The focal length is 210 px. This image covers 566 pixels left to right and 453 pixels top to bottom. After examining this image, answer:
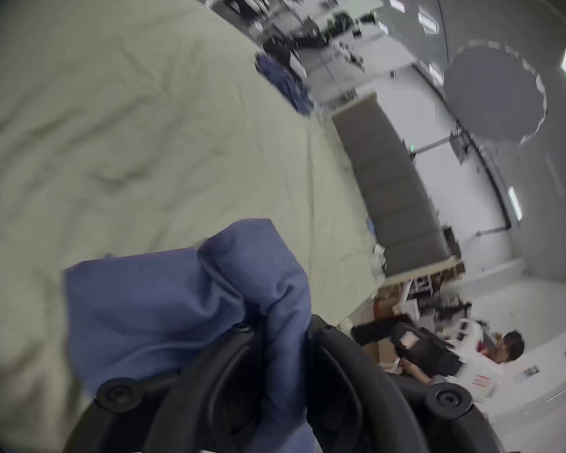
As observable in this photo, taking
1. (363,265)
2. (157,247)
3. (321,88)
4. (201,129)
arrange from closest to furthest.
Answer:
(157,247) < (201,129) < (363,265) < (321,88)

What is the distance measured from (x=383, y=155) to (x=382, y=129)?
17.5 cm

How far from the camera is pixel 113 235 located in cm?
15.0

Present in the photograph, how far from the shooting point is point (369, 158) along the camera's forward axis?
3.600 ft

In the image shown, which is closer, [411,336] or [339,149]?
[411,336]

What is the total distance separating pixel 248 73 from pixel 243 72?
0.034m

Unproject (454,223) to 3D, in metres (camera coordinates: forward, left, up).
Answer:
(4.752, -5.063, 0.111)

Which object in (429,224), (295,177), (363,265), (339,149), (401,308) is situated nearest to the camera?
(295,177)

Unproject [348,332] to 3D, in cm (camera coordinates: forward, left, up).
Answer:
(129.1, -46.0, -74.8)

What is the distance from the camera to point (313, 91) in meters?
2.805

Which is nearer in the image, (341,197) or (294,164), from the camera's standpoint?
(294,164)

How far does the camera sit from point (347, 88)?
7.921 feet

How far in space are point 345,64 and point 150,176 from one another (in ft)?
11.579

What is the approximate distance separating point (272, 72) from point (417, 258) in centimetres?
105.8

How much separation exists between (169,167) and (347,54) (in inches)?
109.75

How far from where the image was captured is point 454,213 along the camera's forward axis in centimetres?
479.3

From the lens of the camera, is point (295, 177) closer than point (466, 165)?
Yes

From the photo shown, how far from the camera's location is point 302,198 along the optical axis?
493 millimetres

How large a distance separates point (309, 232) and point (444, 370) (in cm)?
36.8

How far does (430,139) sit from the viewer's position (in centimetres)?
540.7

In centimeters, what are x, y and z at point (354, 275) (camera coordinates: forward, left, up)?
(59.7, -21.6, -15.0)

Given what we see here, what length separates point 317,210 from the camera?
0.537m

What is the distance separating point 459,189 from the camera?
4.741 meters
